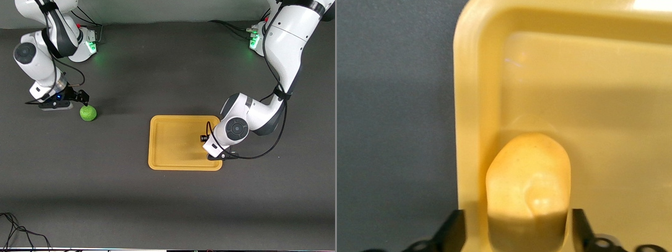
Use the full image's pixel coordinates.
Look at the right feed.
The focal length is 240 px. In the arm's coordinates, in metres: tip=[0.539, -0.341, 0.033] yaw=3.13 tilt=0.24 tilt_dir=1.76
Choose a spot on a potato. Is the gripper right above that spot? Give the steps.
Potato: pixel (528, 192)
Where the gripper would land: (518, 229)
Gap right in the picture ≈ 0.008 m
Gap up in the picture ≈ 0.035 m
Picture right, in the arm's axes = (cos(yaw), sin(yaw)) = (cos(3.13), sin(3.13)) = (-1.000, 0.012)
Picture up, in the arm's axes = (-sin(yaw), cos(yaw)) = (-0.012, -1.000)
Move = gap right × picture right + gap up × picture up = 0.008 × (-1.000, 0.012) + 0.035 × (-0.012, -1.000) = (-0.008, -0.035) m
Goal = tip + move = (0.539, -0.341) + (-0.008, -0.035) = (0.531, -0.376) m
Length of the move = √((-0.008)² + (-0.035)²) = 0.036 m
Lined up (within 0.02 m)? 0.036 ≥ 0.02, so no
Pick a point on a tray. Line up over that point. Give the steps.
Tray: pixel (471, 111)
Where the gripper would land: (518, 229)
Gap right in the picture ≈ -0.026 m
Gap up in the picture ≈ 0.081 m
Picture right, in the arm's axes = (cos(yaw), sin(yaw)) = (cos(3.13), sin(3.13)) = (-1.000, 0.012)
Picture up, in the arm's axes = (-sin(yaw), cos(yaw)) = (-0.012, -1.000)
Move = gap right × picture right + gap up × picture up = -0.026 × (-1.000, 0.012) + 0.081 × (-0.012, -1.000) = (0.025, -0.081) m
Goal = tip + move = (0.539, -0.341) + (0.025, -0.081) = (0.564, -0.422) m
Length of the move = √(0.025² + (-0.081)²) = 0.085 m
Lined up already (within 0.02 m)? 0.085 ≥ 0.02, so no
